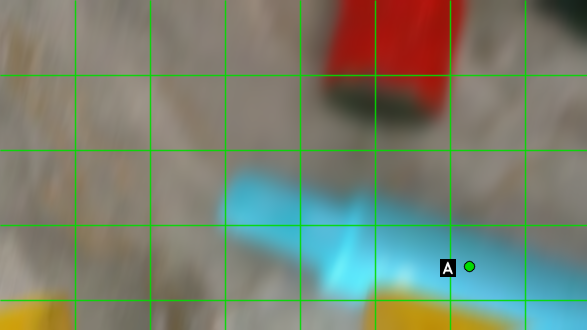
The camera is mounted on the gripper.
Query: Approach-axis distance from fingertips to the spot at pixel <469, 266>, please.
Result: 0.061 meters
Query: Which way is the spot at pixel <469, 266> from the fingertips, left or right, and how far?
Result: right: 0.072 meters
